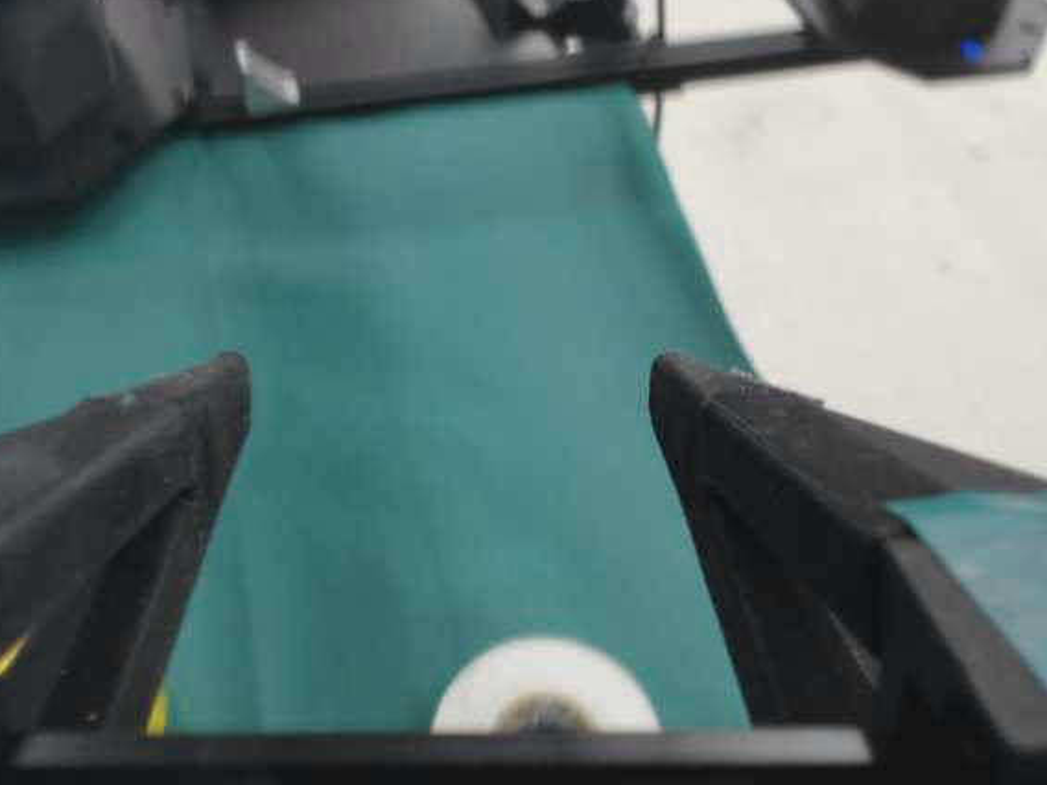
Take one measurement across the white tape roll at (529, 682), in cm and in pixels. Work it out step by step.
Real span: about 6.3 cm
Edges: (450, 686), (638, 683)
Span in the image = sqrt((638 - 450)^2 + (686 - 683)^2) = 188 px
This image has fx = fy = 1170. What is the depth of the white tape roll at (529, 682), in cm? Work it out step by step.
Depth = focal length * real span / span in the image = 1170 * 6.3 / 188 = 39.2 cm
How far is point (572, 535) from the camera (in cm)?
45.7
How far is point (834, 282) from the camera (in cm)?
156.1
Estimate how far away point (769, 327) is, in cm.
148.0
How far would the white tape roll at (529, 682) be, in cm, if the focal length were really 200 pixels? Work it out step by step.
Depth = focal length * real span / span in the image = 200 * 6.3 / 188 = 6.7 cm
